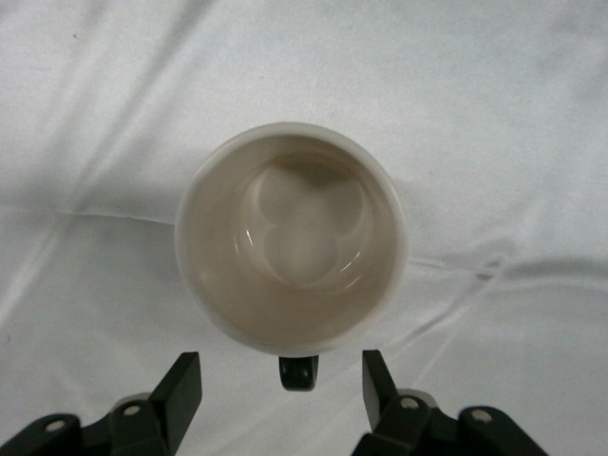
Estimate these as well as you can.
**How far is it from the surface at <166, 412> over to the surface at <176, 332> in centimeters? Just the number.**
14.6

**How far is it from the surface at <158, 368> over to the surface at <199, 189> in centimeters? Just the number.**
16.3

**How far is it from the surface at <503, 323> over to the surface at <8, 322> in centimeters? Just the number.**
34.5

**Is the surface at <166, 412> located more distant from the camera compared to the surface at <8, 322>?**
No

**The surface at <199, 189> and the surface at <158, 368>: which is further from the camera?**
surface at <158, 368>

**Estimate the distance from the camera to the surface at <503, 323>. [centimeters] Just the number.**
23.1

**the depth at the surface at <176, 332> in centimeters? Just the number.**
25.4

